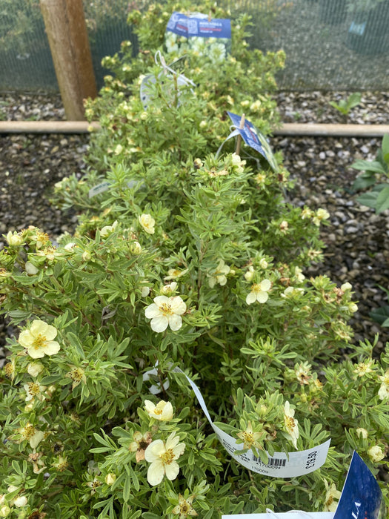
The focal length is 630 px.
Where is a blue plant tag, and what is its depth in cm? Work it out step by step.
Location: (199, 26)
Edges: (167, 23), (230, 29)
Size in pixels = √((230 - 167)² + (29 - 23)²) = 63 px
Physical size ≈ 9.6 cm
Distance = focal length · physical size / size in pixels = 630 · 9.6 / 63 = 96.0 cm
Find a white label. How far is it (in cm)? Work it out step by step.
Location: (273, 461)
Edges: (174, 369), (312, 471)
Size in pixels = √((312 - 174)² + (471 - 369)²) = 172 px
Physical size ≈ 13.2 cm
Distance = focal length · physical size / size in pixels = 630 · 13.2 / 172 = 48.3 cm
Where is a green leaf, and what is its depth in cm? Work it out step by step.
Location: (369, 166)
Edges: (352, 164), (384, 170)
Size in pixels = √((384 - 352)² + (170 - 164)²) = 33 px
Physical size ≈ 4.6 cm
Distance = focal length · physical size / size in pixels = 630 · 4.6 / 33 = 87.8 cm
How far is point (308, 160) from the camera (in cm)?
108.9
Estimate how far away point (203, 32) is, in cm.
96.4
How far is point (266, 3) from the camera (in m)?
1.20
